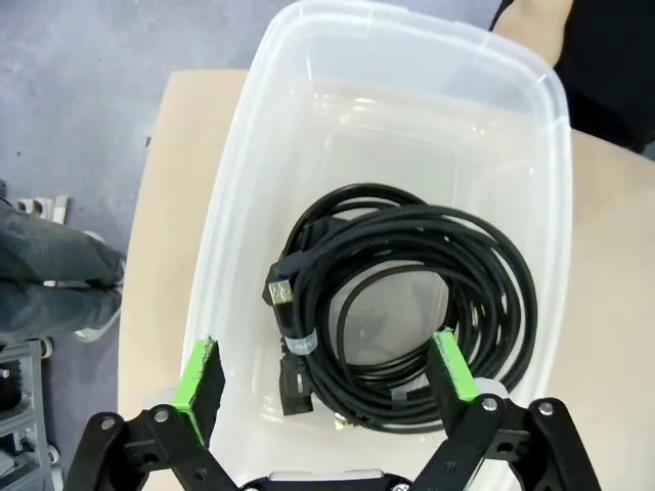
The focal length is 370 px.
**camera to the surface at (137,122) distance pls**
The camera is separated from the surface at (137,122) by 49.1 inches.

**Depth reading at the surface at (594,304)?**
In this image, the depth of the surface at (594,304) is roughly 12.1 inches.

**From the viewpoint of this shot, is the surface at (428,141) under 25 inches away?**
Yes.

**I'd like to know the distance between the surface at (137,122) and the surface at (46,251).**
The distance from the surface at (137,122) to the surface at (46,251) is 27.4 inches.

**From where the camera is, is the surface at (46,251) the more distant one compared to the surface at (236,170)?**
Yes.

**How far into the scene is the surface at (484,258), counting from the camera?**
In camera coordinates, the surface at (484,258) has a depth of 9.1 inches.

